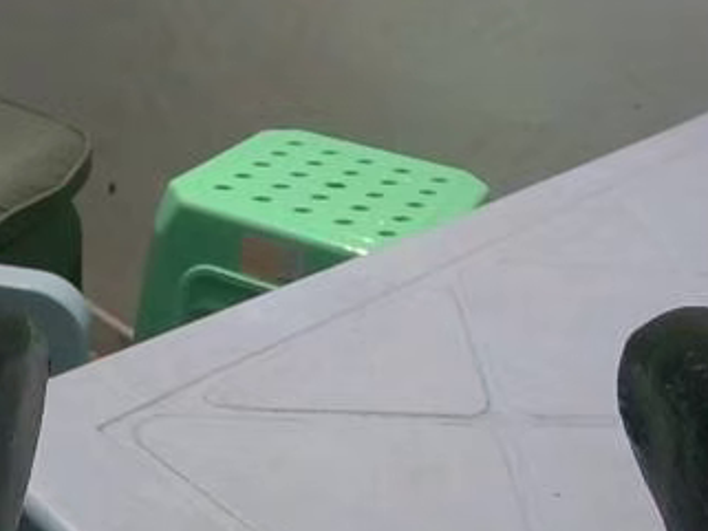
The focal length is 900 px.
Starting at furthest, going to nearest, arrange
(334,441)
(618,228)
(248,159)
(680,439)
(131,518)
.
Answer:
(248,159) > (618,228) > (334,441) > (131,518) > (680,439)

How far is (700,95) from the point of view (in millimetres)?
863

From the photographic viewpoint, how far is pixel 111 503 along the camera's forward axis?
8.39 inches

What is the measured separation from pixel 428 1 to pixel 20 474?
91.6 centimetres

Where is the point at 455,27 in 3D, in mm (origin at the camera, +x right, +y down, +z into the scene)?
(102, -243, 945)

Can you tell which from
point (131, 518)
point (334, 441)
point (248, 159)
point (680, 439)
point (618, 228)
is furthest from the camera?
point (248, 159)

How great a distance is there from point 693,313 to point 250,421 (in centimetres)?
17.2

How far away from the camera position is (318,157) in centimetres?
89.0

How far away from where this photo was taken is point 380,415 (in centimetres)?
27.0

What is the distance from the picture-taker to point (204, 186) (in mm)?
806

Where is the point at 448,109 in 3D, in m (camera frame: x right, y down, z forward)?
(0.098, -0.164, 0.968)

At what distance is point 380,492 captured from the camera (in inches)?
9.31

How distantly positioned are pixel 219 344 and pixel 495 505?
101 millimetres

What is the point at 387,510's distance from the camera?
0.230 m

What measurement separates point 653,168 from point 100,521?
453mm

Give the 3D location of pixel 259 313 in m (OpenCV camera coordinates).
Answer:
(-0.033, 0.017, 0.311)

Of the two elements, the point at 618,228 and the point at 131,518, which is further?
the point at 618,228

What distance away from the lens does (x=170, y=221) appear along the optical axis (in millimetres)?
787

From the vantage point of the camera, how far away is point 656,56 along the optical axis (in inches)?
34.23

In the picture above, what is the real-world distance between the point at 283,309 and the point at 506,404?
0.084 meters

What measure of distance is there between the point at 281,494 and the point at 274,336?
8.0cm

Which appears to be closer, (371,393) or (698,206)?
(371,393)

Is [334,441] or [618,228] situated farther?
[618,228]
